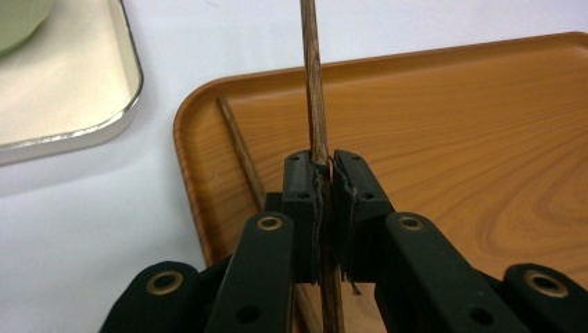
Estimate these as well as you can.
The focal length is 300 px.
nearer to lens (the surface at column 344, row 178 / the surface at column 176, row 193): surface at column 344, row 178
nearer to lens (the surface at column 540, row 113 / the surface at column 119, row 126): surface at column 119, row 126
est. distance the surface at column 90, row 106 to the surface at column 176, row 193 (meters): 0.065
